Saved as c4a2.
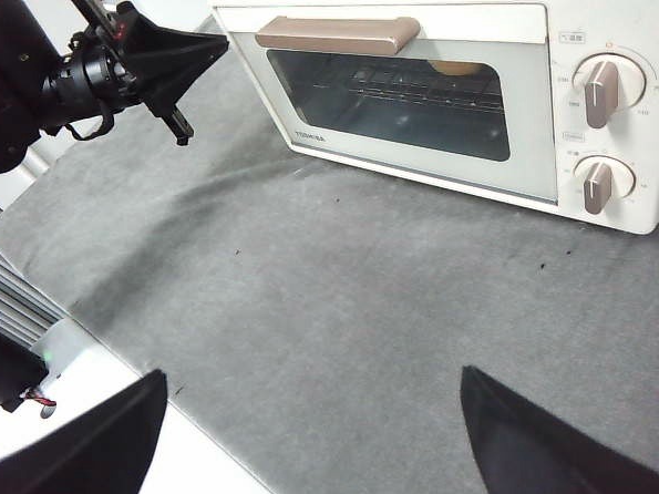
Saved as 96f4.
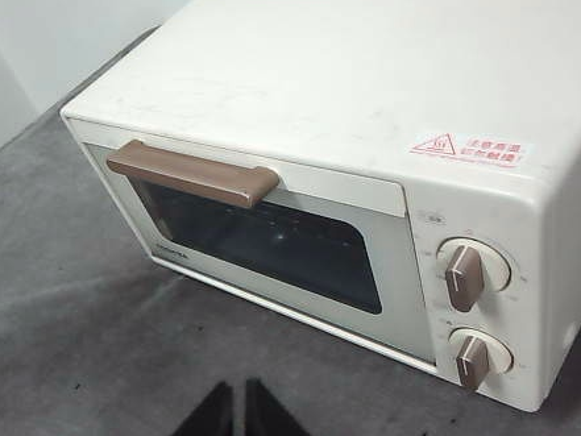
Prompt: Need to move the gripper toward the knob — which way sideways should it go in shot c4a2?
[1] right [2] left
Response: [1]

